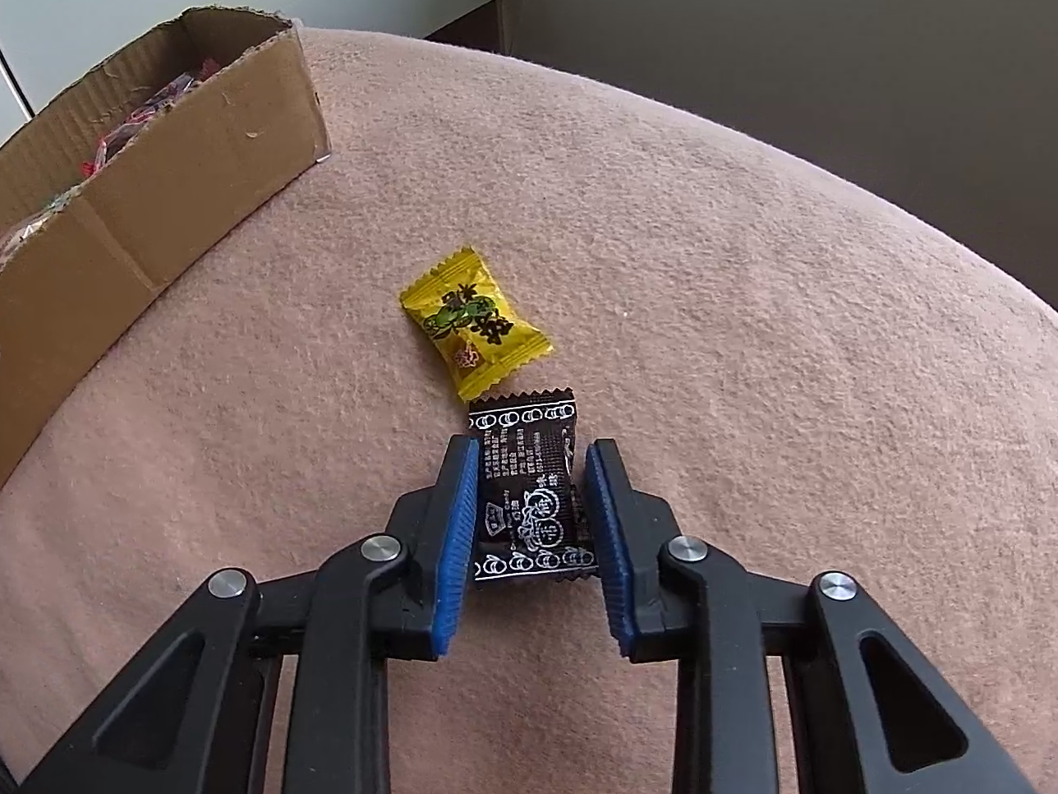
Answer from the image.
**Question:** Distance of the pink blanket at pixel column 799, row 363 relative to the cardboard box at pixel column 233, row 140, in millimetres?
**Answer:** About 209 millimetres.

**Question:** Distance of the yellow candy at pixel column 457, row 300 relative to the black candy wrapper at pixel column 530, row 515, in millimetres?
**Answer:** About 66 millimetres.

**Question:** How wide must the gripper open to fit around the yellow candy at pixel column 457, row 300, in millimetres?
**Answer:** Best guess: 24 millimetres.

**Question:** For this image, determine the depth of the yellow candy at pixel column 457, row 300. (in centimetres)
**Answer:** Roughly 14.8 centimetres.

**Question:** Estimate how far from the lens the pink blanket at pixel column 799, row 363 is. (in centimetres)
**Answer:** Its depth is about 13.8 centimetres.

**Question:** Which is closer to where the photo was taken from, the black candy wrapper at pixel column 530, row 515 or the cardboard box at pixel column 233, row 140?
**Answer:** The black candy wrapper sits closer.

